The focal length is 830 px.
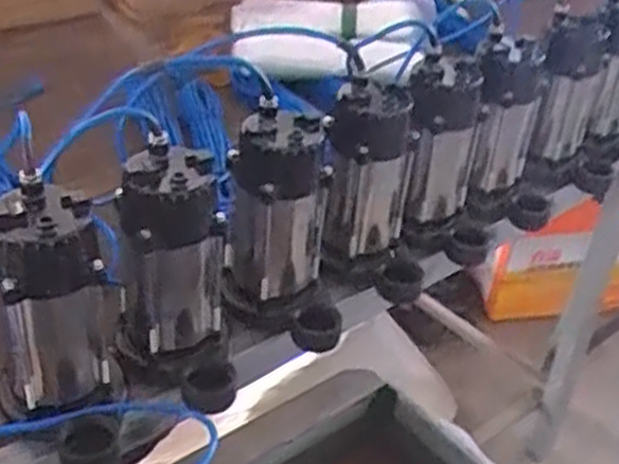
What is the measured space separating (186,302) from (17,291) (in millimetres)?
196

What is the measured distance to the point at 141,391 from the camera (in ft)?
2.628

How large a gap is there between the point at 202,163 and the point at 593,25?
639mm

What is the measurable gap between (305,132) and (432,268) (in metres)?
0.297

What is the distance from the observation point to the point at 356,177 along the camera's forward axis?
920mm

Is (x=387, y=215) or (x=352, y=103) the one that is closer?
(x=352, y=103)

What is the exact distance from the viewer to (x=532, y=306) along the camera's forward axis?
80.95 inches

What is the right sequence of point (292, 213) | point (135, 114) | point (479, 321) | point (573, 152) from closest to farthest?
point (135, 114), point (292, 213), point (573, 152), point (479, 321)

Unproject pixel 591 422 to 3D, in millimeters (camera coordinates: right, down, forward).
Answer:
(582, 392, 1720)

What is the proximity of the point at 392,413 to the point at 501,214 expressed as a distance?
1.158 feet

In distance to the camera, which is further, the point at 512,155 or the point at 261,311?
the point at 512,155

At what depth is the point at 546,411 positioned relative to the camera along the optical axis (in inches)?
66.84

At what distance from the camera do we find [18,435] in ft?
2.464

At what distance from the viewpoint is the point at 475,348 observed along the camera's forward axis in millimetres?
2080

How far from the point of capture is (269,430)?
829 mm

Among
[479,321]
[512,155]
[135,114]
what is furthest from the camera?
[479,321]

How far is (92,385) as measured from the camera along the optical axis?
79.7 centimetres

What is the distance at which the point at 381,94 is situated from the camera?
914mm

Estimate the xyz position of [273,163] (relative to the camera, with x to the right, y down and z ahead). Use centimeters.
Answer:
(-3.5, -6.8, 82.3)

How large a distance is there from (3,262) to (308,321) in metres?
0.339

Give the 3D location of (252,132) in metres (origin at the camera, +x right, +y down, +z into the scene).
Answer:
(-0.056, -0.098, 0.818)

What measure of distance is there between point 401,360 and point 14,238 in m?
1.107

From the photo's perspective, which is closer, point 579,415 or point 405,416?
point 405,416
